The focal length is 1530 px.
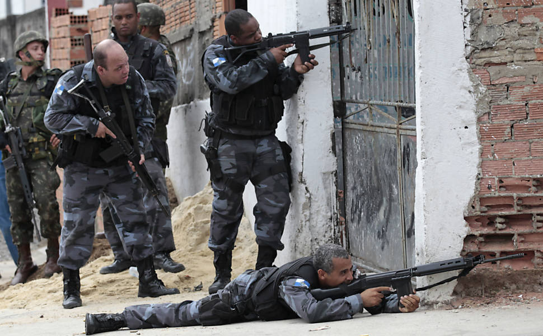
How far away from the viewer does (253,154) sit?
986 centimetres

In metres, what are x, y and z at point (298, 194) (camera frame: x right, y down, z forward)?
(0.18, 0.17, 10.28)

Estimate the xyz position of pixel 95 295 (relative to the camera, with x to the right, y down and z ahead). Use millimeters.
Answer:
(-1237, 895, 10750)

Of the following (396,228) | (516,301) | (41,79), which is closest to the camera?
(516,301)

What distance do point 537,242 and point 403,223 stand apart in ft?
4.58

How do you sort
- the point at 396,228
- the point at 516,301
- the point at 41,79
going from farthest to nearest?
the point at 41,79 > the point at 396,228 > the point at 516,301

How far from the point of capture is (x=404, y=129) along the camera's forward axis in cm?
880

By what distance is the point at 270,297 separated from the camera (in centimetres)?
769

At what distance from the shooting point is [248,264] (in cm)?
1130

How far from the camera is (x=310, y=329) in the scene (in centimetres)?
711

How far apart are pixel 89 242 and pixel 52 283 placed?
2.13 meters

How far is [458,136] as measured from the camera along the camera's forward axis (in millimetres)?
7715

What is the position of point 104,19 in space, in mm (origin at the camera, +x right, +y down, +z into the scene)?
(-2141, -1910, 19672)

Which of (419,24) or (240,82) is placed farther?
(240,82)

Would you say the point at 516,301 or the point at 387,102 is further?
the point at 387,102

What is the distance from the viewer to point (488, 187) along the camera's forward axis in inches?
305

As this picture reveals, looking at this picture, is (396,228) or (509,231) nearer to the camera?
(509,231)

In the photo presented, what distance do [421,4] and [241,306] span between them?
1778 mm

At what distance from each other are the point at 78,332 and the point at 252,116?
83.0 inches

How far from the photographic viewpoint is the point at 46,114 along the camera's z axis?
9.60 m

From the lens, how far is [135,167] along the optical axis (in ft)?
32.4

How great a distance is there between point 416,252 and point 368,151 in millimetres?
1986

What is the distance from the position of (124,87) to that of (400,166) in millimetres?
1933
